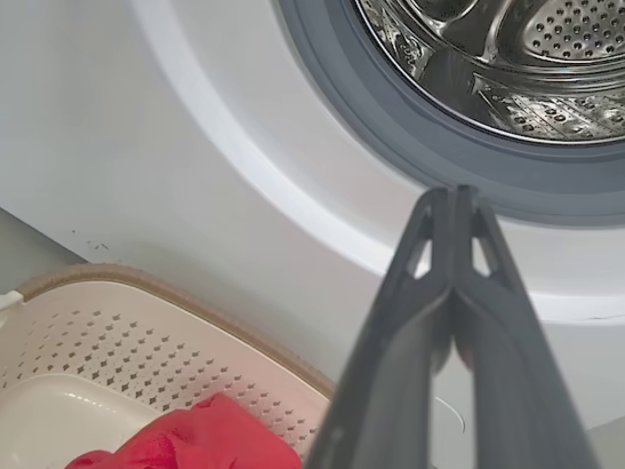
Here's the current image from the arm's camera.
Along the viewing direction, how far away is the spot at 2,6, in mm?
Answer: About 393 millimeters from the camera.
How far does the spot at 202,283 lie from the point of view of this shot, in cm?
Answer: It's roughly 52.8 centimeters from the lens.
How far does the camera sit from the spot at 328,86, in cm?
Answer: 36.3 centimeters.
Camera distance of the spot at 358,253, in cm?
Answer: Somewhere near 43.9 centimeters.
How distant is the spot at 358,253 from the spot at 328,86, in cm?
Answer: ~13.5 centimeters
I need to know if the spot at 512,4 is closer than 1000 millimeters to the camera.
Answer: Yes
